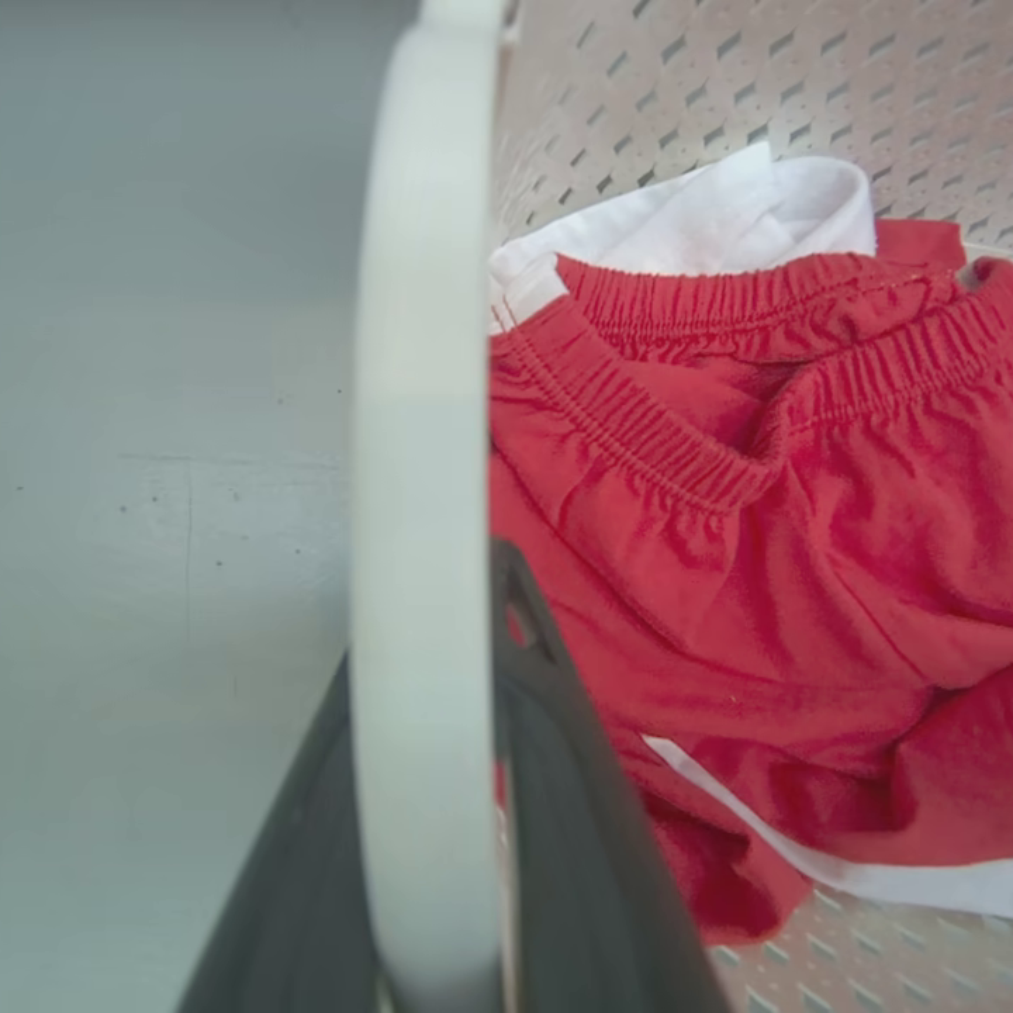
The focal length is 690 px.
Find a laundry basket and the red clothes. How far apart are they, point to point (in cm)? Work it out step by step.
Laundry basket: at (958, 85), depth ≈ 15.7 cm
Red clothes: at (860, 563), depth ≈ 16.0 cm
Gap across the image ≈ 11.6 cm
Depth gap = 16.0 - 15.7 = 0.3 cm
Total distance = sqrt(gap across the image^2 + depth gap^2) = sqrt(11.6^2 + 0.3^2) = 11.6 cm
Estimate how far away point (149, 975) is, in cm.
20.6
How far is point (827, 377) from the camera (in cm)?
15.6
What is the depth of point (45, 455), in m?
0.203
